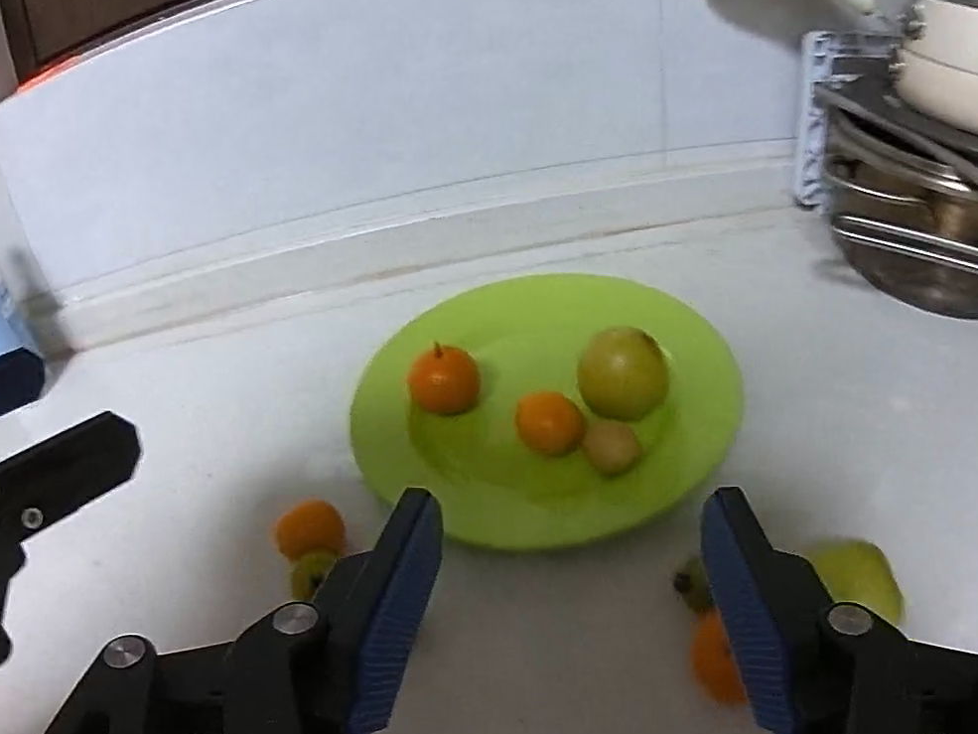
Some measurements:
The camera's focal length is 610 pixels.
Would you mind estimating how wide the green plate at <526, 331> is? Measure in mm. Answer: 215 mm.
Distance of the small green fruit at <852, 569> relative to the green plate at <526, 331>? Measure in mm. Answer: 258 mm.
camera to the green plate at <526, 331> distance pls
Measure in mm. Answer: 401 mm.
